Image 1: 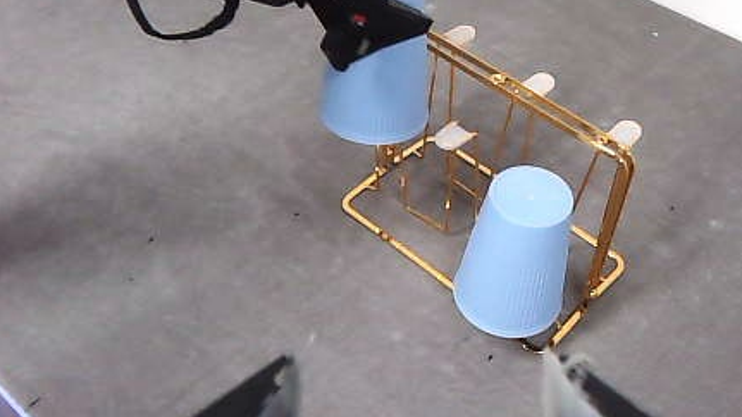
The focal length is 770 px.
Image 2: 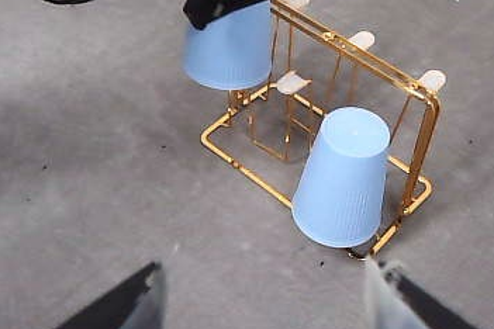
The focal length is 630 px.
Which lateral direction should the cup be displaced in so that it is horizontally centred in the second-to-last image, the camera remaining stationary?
Left

